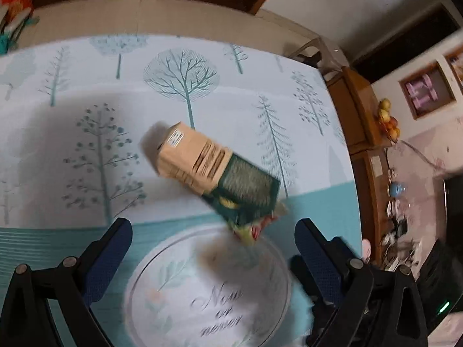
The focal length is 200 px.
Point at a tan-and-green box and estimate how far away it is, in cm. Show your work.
Location: (212, 169)
Endpoints: (162, 143), (272, 211)
Size in pixels = √((272 − 162)² + (211 − 143)²) = 129 px
Real size ≈ 10.9 cm
Depth = focal length × real size ÷ size in pixels = 200 × 10.9 ÷ 129 = 16.9 cm
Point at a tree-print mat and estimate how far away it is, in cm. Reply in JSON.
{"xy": [49, 114], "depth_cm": 16.5}
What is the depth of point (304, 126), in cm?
29.3
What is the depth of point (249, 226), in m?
0.202
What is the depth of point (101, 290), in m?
0.068
